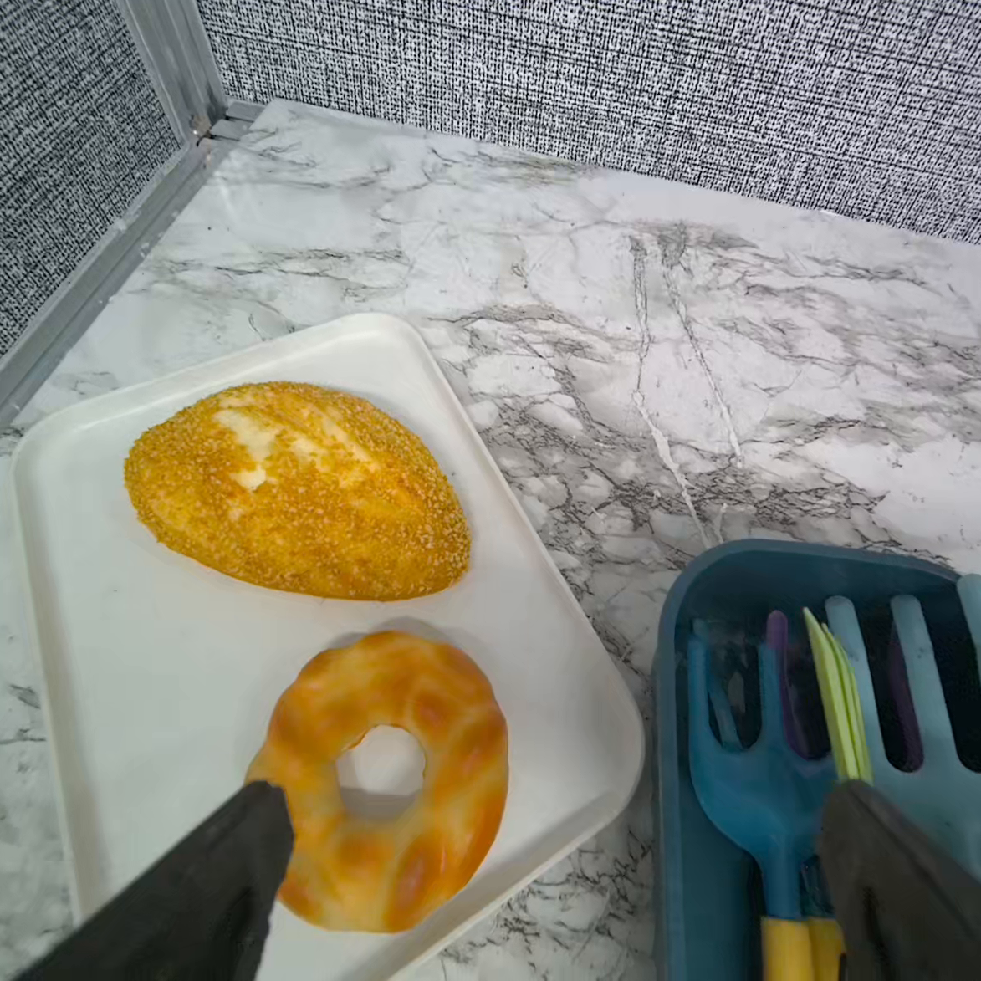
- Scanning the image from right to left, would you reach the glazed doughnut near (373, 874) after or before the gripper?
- After.
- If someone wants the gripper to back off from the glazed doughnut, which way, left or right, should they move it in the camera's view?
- Right.
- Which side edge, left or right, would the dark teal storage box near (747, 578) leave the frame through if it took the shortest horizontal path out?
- Right.
